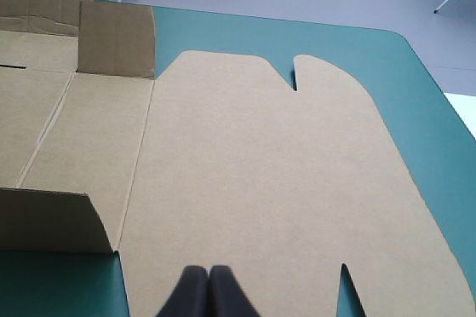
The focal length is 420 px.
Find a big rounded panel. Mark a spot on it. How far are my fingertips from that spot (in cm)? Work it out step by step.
Where the fingertips would meet: pixel (207, 295), depth ≈ 12.2 cm
Big rounded panel: pixel (289, 170), depth ≈ 42.9 cm
Forward = object depth - fingertip depth = 42.9 - 12.2 = 30.7 cm
Right of the fingertips ≈ 8.7 cm
Down from the fingertips ≈ -4.6 cm
Straight-line distance = √(forward² + right² + down²) = √(30.7² + 8.7² + (-4.6)²) = 32.2 cm
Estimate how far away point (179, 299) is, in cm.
9.7
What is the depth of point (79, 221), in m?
0.290
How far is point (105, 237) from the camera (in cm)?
31.0
